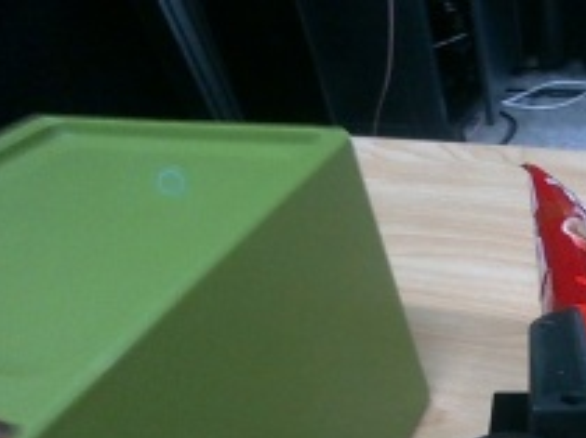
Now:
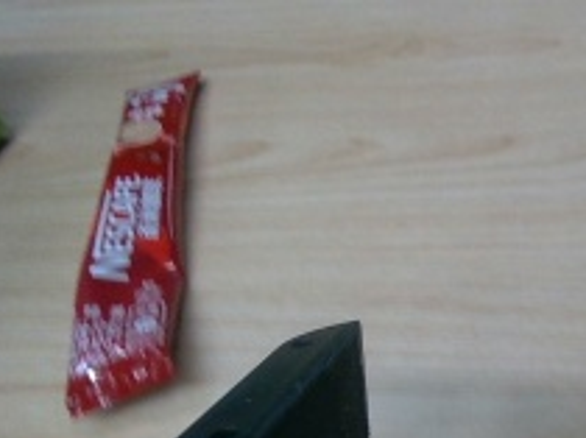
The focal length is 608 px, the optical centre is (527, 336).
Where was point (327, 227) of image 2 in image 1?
out of view
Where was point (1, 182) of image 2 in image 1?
out of view
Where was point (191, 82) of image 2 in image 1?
hidden
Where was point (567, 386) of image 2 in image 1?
out of view
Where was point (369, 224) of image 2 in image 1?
out of view
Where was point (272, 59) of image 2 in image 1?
out of view
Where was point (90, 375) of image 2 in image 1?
out of view
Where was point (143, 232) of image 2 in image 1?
out of view
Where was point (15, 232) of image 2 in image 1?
out of view
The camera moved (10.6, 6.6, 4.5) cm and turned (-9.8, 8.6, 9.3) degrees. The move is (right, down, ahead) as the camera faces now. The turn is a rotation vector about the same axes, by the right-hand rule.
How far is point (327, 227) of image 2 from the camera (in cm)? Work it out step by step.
Match in image 1: out of view, so can't triangulate
Depth by eye: about 17.9 cm
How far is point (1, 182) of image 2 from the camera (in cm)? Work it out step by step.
Match in image 1: out of view, so can't triangulate
Depth by eye: about 20.6 cm
